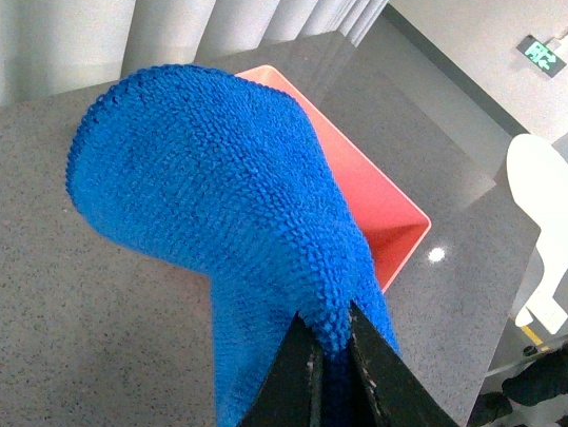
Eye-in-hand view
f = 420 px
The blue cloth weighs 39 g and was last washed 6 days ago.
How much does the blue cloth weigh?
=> 39 g
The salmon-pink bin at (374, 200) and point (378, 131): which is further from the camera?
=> Point (378, 131)
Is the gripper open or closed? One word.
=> Closed
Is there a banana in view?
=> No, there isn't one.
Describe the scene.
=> A black gripper holds a bright blue cloth in front of a salmon-red bin. The bin sits on a speckled grey surface. A pale panel is at the upper left, and part of a white robot arm is at the right.
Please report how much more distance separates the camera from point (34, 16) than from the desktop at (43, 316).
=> 3 in
